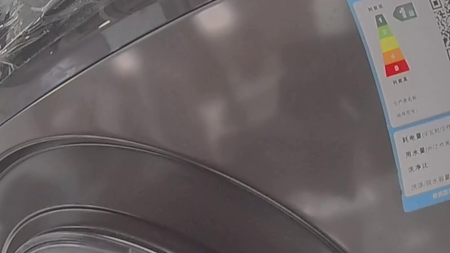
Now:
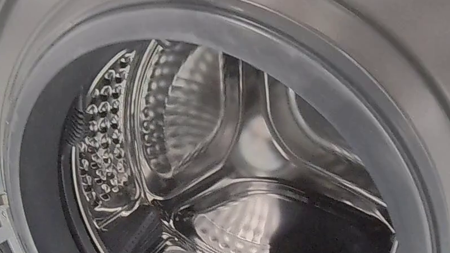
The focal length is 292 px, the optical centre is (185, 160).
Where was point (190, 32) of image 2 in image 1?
out of view
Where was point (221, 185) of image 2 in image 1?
out of view
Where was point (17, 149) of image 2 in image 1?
out of view
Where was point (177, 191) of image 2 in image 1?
out of view
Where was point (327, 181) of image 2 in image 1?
out of view
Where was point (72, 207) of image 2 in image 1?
out of view
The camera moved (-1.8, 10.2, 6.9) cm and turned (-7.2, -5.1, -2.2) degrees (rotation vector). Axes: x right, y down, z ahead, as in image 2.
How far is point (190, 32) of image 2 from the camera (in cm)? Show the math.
Same point in image 1: out of view, so can't triangulate
Depth ≈ 11.5 cm
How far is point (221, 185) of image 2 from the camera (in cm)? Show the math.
Same point in image 1: out of view, so can't triangulate
Depth ≈ 46.9 cm
